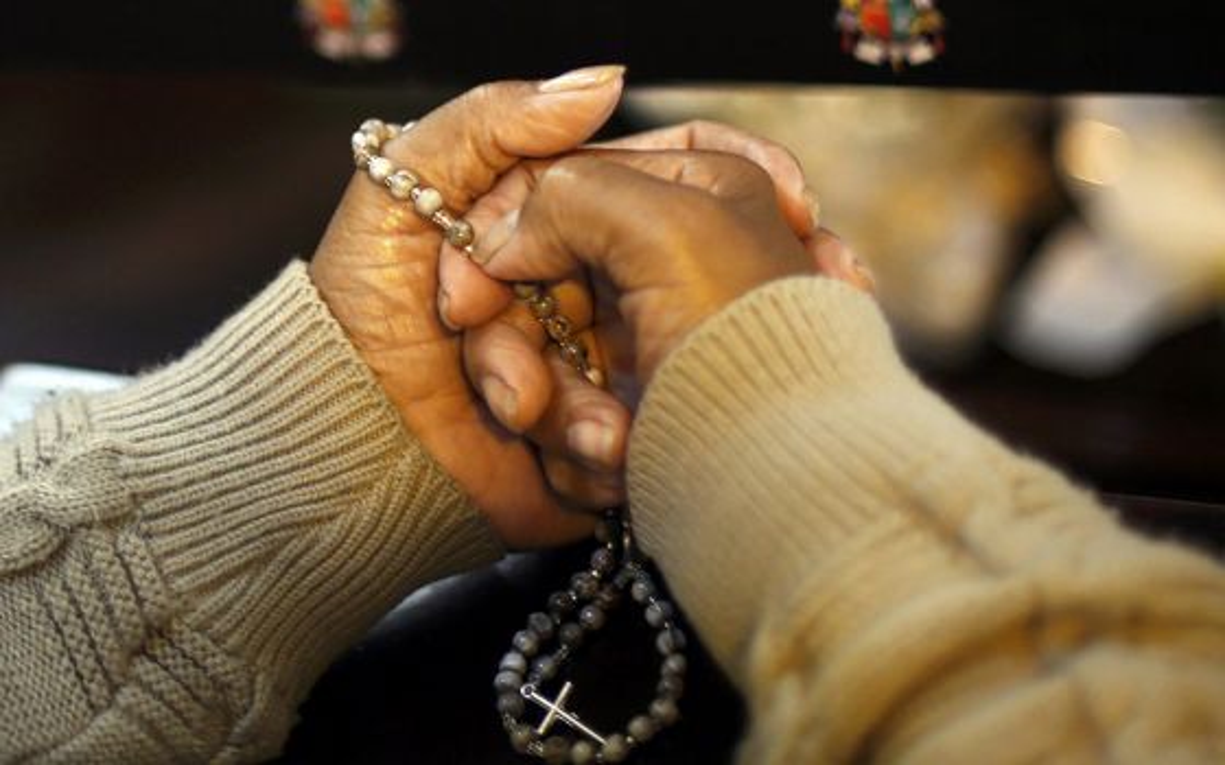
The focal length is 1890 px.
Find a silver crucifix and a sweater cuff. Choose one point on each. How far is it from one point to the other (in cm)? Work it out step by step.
Silver crucifix: pixel (558, 711), depth ≈ 53.0 cm
Sweater cuff: pixel (283, 486), depth ≈ 54.1 cm
Gap across the image ≈ 10.1 cm
Depth gap = 54.1 - 53.0 = 1.1 cm
Total distance = √(gap across the image² + depth gap²) = √(10.1² + 1.1²) = 10.2 cm
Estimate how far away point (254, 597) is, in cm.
53.7
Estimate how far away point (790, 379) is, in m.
0.463
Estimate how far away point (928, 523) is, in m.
0.428
